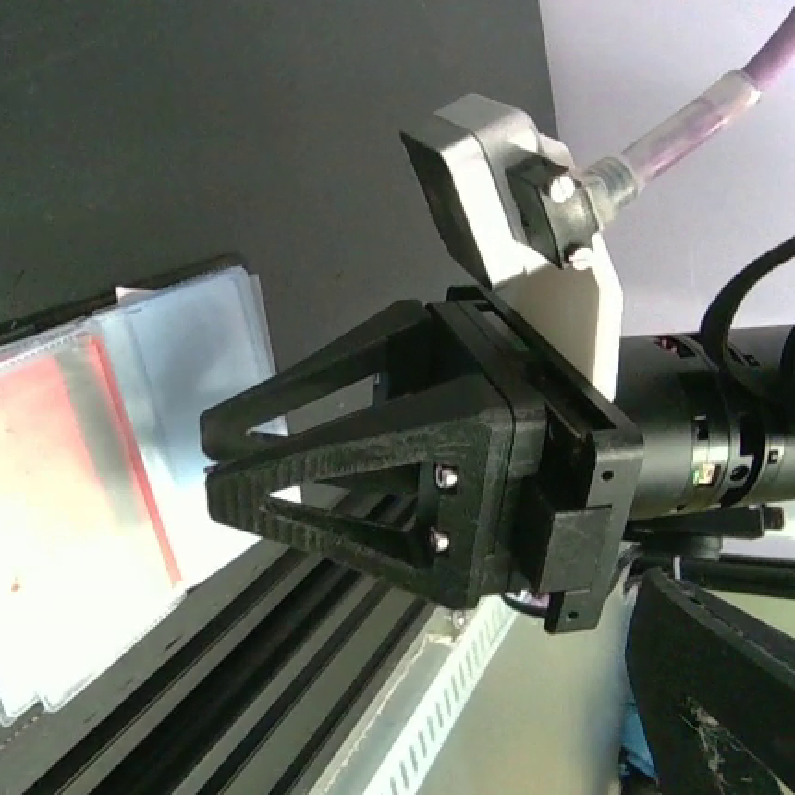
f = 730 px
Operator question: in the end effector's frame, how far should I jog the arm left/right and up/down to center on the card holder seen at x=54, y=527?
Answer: 67 mm to the left, then 55 mm down
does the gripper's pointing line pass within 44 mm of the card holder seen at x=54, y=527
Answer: No
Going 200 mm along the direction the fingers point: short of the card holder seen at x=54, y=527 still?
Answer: No
